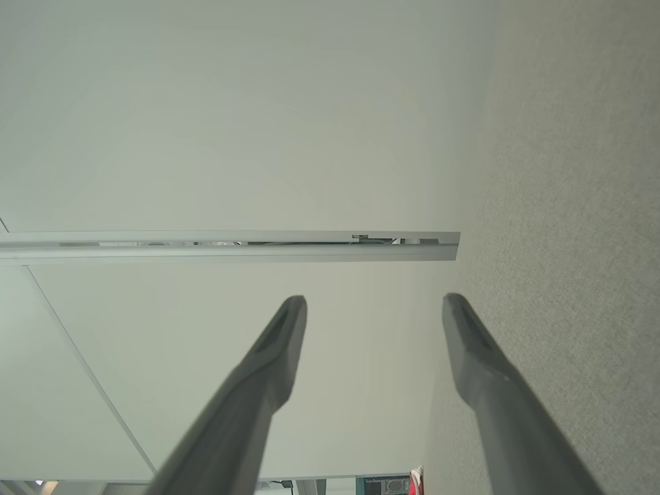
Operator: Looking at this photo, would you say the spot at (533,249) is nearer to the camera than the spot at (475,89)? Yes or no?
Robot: yes
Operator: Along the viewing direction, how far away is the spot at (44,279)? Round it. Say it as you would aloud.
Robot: eighty-two centimetres
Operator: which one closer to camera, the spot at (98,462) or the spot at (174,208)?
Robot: the spot at (174,208)
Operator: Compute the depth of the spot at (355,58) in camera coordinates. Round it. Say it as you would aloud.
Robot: fifty-nine centimetres
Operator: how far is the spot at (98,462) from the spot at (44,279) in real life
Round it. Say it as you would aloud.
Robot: seventy-seven centimetres
